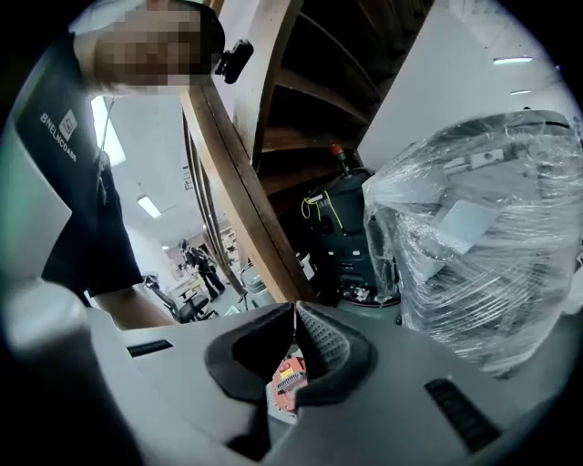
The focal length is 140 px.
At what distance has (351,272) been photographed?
106.6 cm

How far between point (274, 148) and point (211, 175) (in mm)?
303

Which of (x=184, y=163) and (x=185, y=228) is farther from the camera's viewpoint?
(x=185, y=228)

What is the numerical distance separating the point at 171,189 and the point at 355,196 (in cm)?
341.2

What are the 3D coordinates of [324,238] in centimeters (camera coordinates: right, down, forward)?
(23.1, 4.1, 108.0)

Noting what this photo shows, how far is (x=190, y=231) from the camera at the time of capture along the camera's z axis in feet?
10.903

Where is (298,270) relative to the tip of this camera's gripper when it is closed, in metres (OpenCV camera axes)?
(0.019, 0.124, 0.522)

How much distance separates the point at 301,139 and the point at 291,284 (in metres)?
0.780

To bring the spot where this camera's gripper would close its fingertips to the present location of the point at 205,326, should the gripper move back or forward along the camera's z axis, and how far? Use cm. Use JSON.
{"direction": "back", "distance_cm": 4.9}

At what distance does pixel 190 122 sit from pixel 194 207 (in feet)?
10.611

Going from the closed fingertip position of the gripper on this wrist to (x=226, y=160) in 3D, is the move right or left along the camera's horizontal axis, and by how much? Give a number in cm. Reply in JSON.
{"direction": "left", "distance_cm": 26.5}

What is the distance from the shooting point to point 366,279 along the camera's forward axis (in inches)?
38.88

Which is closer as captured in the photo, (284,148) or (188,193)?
(284,148)

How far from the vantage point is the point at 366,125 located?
40.49 inches

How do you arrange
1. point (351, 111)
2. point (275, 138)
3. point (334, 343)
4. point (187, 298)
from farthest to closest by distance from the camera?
point (187, 298) → point (351, 111) → point (275, 138) → point (334, 343)

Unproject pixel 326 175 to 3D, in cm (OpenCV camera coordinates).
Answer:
(28.1, -52.7, 118.5)

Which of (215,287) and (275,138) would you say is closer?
(275,138)

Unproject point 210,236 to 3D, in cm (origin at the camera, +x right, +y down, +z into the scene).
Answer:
(-108.3, 4.2, 159.5)

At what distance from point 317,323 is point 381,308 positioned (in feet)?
4.063

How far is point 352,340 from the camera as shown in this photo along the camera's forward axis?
0.056 meters

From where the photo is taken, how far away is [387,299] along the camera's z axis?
36.28 inches

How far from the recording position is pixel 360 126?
1.043 m

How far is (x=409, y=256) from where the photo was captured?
0.297 meters

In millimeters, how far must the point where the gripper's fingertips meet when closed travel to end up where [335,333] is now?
51

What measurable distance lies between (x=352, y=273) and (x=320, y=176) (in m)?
0.862

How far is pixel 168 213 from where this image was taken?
2529 millimetres

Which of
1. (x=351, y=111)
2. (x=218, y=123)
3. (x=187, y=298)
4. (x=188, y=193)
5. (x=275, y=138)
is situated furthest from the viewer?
(x=188, y=193)
